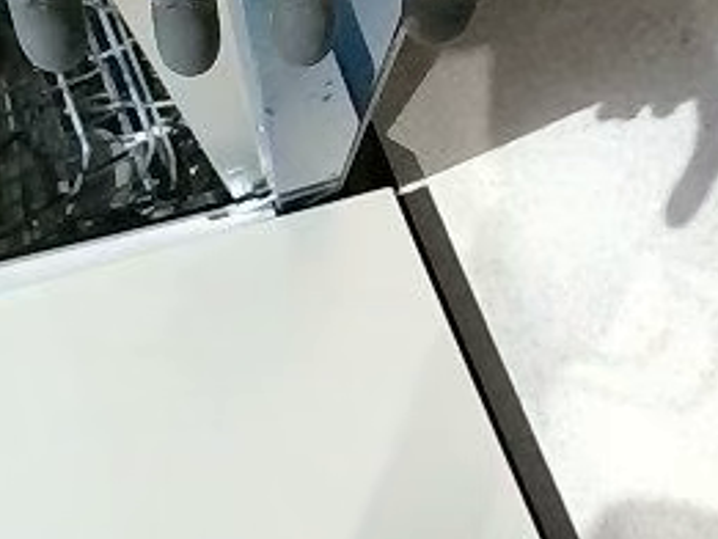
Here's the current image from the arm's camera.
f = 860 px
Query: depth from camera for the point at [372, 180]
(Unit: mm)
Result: 739 mm
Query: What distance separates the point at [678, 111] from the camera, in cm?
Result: 66.7 cm
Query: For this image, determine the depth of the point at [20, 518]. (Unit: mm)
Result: 380 mm
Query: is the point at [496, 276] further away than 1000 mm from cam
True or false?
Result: false
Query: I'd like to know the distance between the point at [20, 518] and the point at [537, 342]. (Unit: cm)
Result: 46.5 cm
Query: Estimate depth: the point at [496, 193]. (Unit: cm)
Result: 73.1 cm
